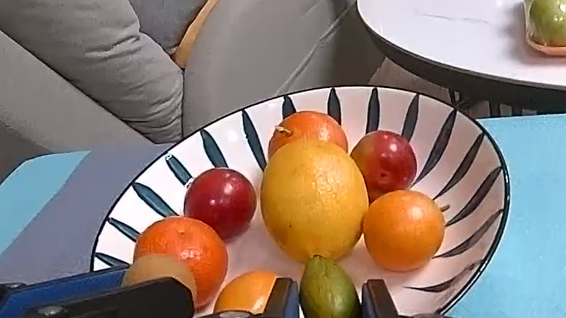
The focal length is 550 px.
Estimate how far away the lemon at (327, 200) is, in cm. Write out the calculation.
Actual span ≈ 4.3 cm
Edge pixels: (260, 200), (367, 200)
Span in pixels = 367 - 260 = 107 px
Depth = focal length × actual span / span in pixels = 550 × 4.3 / 107 = 22.1 cm
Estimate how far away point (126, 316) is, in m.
0.145
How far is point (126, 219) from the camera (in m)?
0.250
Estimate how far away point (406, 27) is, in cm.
71.6
